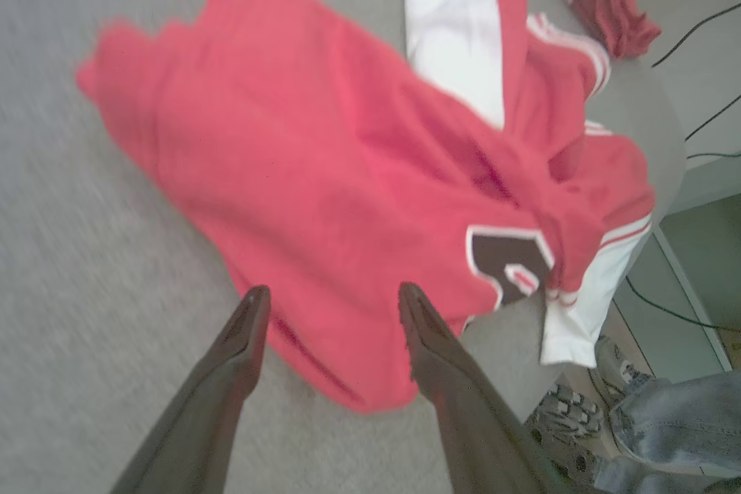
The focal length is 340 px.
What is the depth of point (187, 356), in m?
0.13
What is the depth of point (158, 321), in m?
0.12
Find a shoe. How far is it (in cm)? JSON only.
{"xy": [614, 372], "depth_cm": 72.6}
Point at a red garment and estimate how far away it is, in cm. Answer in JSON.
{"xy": [630, 25], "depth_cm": 31.2}
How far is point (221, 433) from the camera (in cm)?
6.7
